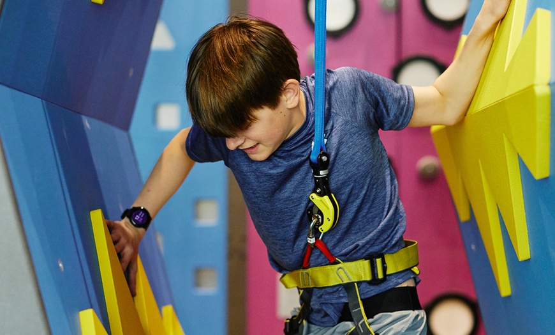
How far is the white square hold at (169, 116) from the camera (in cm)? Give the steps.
Edges: (167, 102), (167, 130)
True size: about 6.4 cm
Size in pixels = 130 - 102 = 28 px
Focal length: about 1150 px
Depth = focal length * true size / size in pixels = 1150 * 6.4 / 28 = 262.9 cm
